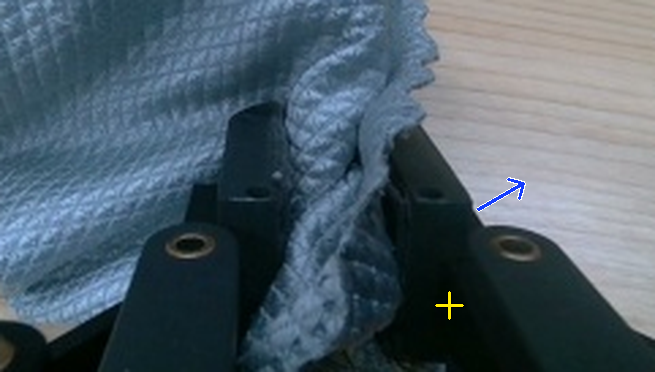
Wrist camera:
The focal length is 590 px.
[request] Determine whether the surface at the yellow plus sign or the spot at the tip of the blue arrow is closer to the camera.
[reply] The surface at the yellow plus sign
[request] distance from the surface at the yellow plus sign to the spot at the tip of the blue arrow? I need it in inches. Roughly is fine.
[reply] Approximately 2 in
